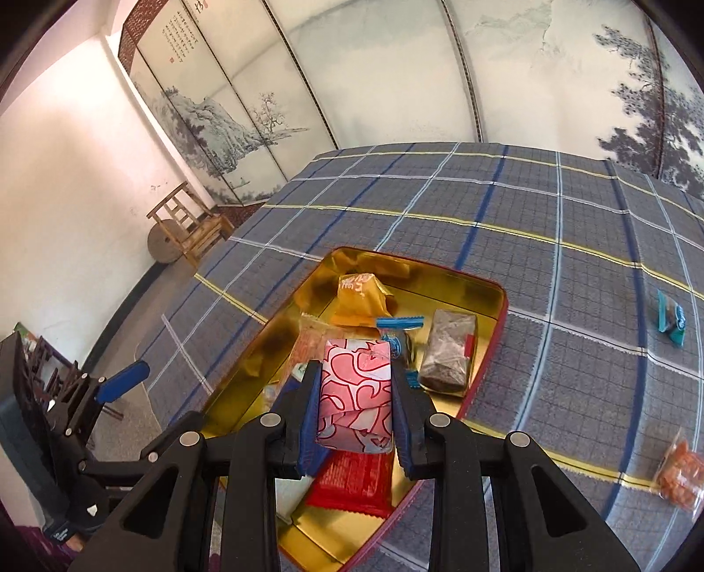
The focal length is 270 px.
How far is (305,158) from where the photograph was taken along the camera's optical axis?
101.9cm

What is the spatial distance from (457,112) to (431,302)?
582 millimetres

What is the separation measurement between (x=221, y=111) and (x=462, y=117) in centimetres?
115.1

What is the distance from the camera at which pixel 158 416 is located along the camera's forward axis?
279mm

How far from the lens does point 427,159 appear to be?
0.452m

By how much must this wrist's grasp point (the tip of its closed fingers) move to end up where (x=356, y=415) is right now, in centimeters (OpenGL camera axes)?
(0.0, -0.9, 2.9)

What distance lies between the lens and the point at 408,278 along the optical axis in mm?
248

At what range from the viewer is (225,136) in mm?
1145

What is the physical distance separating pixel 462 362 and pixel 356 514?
0.138 m

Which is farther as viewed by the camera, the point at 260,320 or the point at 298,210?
the point at 298,210

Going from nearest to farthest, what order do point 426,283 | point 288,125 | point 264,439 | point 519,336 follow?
1. point 264,439
2. point 519,336
3. point 426,283
4. point 288,125

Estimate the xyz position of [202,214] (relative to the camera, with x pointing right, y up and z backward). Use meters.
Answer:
(-1.218, 0.679, -1.884)

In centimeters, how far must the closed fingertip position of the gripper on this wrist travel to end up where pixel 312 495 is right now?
11.8

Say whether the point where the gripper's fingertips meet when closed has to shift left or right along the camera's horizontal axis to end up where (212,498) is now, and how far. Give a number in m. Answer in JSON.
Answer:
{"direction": "left", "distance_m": 0.042}

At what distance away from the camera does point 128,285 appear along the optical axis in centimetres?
221.7

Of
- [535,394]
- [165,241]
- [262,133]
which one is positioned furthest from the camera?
[165,241]

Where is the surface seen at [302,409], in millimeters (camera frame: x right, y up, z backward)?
(-17, -37, -84)

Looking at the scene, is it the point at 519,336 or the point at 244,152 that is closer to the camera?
the point at 519,336

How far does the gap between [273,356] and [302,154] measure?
3.310ft

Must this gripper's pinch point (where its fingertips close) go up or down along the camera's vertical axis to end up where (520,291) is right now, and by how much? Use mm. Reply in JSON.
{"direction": "up", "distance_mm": 44}

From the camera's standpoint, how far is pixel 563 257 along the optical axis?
0.725ft

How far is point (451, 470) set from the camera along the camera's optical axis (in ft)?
0.179

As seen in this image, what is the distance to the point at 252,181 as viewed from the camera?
1.381m

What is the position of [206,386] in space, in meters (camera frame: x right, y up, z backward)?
(-0.179, -0.108, -0.284)

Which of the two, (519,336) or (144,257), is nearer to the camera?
(519,336)

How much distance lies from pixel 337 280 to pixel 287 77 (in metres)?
0.861

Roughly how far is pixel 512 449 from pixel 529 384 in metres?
0.142
